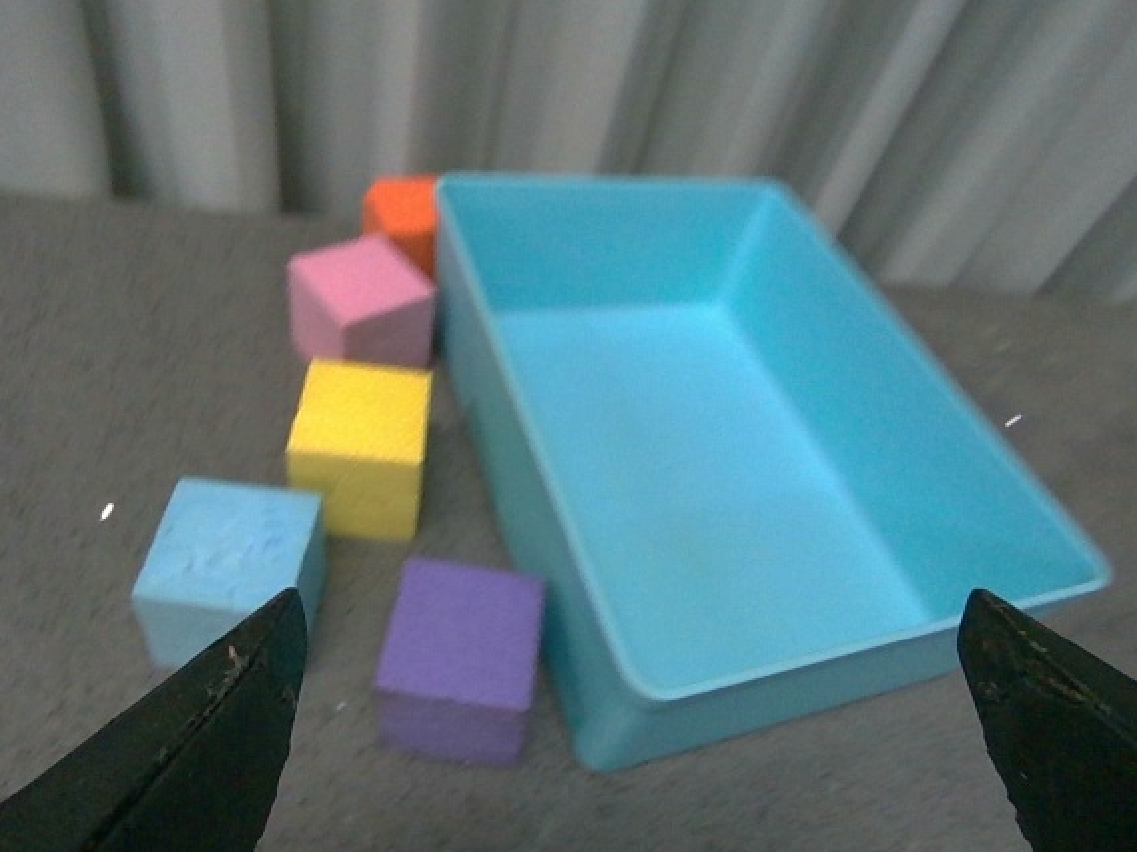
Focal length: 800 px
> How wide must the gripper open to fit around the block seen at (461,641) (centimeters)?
5.6 centimeters
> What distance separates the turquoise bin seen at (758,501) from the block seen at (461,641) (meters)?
0.234 meters
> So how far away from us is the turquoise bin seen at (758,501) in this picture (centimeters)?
47.1 centimeters
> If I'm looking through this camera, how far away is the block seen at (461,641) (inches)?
11.8 inches
